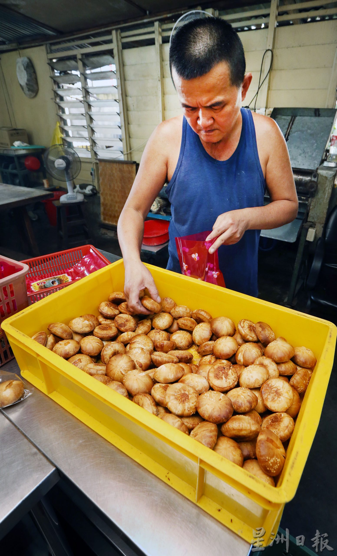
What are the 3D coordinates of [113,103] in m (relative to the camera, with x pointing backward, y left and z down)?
(-6.09, 1.12, -3.51)

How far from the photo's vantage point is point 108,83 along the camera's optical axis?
6043 millimetres

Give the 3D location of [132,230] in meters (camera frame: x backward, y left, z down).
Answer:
(-1.57, 0.18, -0.25)

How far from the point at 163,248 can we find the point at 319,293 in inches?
73.9

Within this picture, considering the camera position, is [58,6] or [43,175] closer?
[58,6]

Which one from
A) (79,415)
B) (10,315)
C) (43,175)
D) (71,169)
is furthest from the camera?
(43,175)

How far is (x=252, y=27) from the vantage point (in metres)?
4.21

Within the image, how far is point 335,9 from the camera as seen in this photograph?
11.5 feet

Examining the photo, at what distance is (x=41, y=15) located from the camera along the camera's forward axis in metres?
5.11

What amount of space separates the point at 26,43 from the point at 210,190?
802 centimetres

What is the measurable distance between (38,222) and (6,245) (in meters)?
1.25

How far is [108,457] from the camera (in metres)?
0.94

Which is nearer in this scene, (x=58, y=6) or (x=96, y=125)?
(x=58, y=6)

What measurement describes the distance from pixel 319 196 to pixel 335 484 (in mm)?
2471

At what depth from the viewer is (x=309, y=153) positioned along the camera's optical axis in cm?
327

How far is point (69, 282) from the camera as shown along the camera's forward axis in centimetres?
182

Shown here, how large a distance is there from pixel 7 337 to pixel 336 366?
9.75ft

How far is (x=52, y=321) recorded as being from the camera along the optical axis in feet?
4.39

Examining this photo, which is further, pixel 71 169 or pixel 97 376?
pixel 71 169

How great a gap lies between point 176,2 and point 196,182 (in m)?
4.49

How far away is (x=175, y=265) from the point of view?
1.95m

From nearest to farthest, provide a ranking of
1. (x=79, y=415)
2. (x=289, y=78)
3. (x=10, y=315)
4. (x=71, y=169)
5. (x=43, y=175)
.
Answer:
(x=79, y=415), (x=10, y=315), (x=289, y=78), (x=71, y=169), (x=43, y=175)

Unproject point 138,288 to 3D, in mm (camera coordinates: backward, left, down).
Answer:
(-1334, 130, 47)
